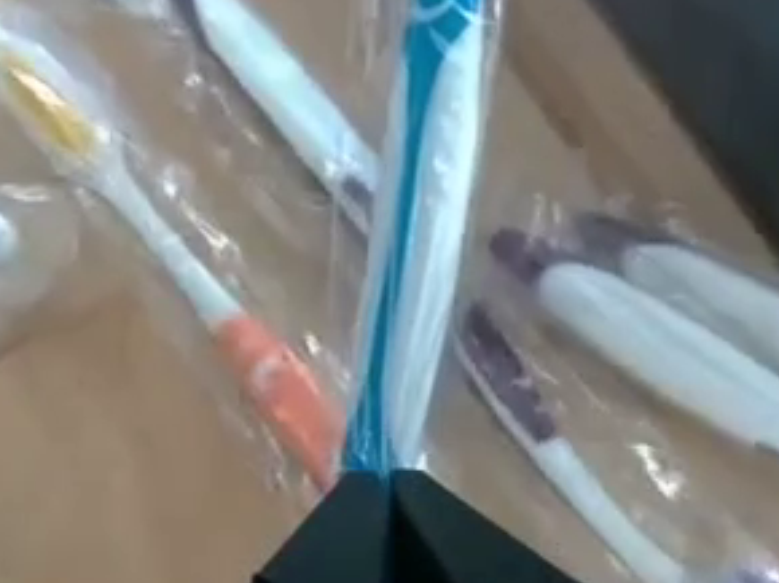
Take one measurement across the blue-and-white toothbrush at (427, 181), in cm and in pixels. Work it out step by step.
Physical size ~ 1.2 cm
Edges: (387, 176), (472, 188)
Size in the image = sqrt((472 - 387)**2 + (188 - 176)**2) = 86 px
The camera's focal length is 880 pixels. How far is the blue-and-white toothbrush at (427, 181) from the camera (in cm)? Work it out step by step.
Distance = focal length * physical size / size in the image = 880 * 1.2 / 86 = 12.3 cm
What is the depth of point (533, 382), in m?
0.164
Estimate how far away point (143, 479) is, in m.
0.156
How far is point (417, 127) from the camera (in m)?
0.118
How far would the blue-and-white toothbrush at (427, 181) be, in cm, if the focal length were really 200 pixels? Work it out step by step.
Distance = focal length * physical size / size in the image = 200 * 1.2 / 86 = 2.8 cm
